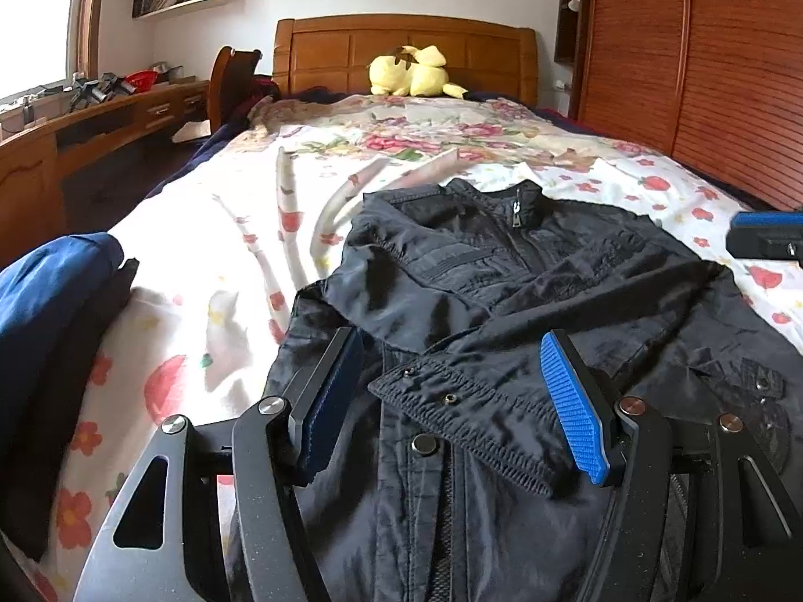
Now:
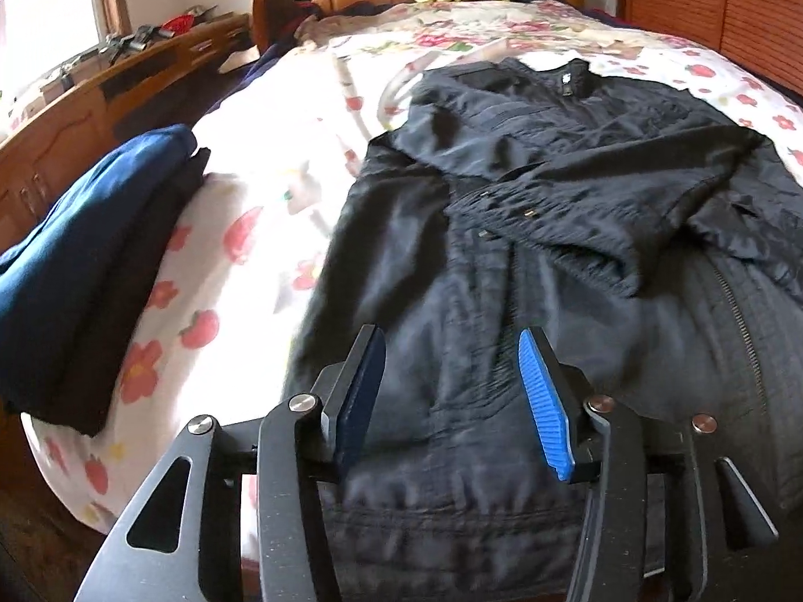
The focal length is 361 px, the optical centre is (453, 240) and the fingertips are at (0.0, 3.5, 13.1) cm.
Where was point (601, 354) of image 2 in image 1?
[537, 584]
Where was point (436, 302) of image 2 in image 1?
[364, 531]
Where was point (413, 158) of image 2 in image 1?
[345, 318]
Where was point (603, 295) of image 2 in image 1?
[542, 513]
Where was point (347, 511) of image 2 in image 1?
out of view
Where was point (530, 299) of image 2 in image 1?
[464, 531]
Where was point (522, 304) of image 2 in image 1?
[454, 537]
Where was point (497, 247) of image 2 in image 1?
[430, 467]
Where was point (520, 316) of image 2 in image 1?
[453, 550]
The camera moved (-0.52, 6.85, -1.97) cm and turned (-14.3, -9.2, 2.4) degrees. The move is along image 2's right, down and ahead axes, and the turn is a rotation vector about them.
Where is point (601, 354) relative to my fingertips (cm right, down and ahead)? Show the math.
In image 1: (537, 584)
Lens distortion: too large to triangulate
Depth: about 14.2 cm
Right of the camera: about 6.4 cm
Down from the camera: about 5.0 cm
Offset = (right, down, depth) - fingertips = (6.4, 5.0, 14.2) - (0.0, 3.5, 13.1) = (6.4, 1.5, 1.1) cm
Between the fingers? no
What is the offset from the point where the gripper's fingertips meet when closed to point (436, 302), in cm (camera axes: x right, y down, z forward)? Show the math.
In image 1: (364, 531)
Lens distortion: too large to triangulate
Depth: about 17.1 cm
Right of the camera = (x - centre x) * depth / focal length = (436 - 453) * 17.1 / 361 = -0.8 cm
Down from the camera = (y - centre y) * depth / focal length = (302 - 240) * 17.1 / 361 = 2.9 cm
Offset = (right, down, depth) - fingertips = (-0.8, 2.9, 17.1) - (0.0, 3.5, 13.1) = (-0.8, -0.6, 4.0) cm
Between the fingers? no
